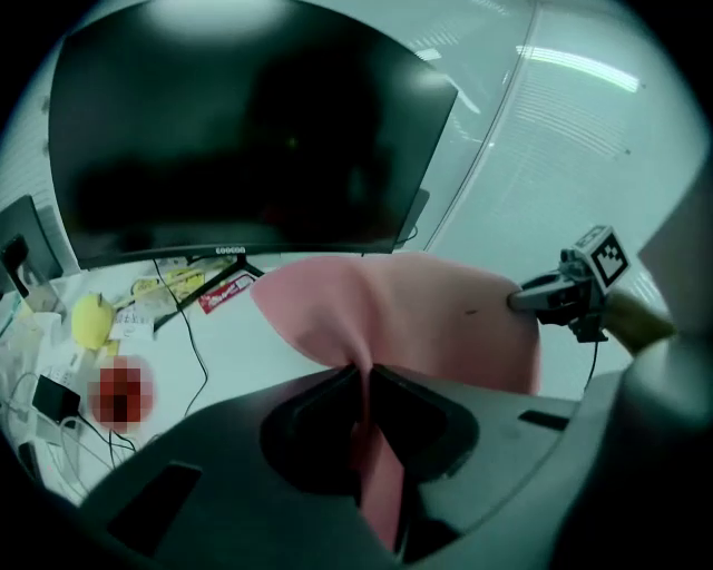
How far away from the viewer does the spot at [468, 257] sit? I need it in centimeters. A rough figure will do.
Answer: 64 cm
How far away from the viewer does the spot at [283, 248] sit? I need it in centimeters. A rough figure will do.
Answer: 25 cm
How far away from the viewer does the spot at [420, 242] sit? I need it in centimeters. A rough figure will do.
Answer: 73 cm
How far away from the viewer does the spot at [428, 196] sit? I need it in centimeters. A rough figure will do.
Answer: 49 cm
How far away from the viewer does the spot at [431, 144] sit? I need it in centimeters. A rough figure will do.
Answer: 23 cm
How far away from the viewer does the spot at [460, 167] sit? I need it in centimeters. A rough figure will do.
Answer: 51 cm
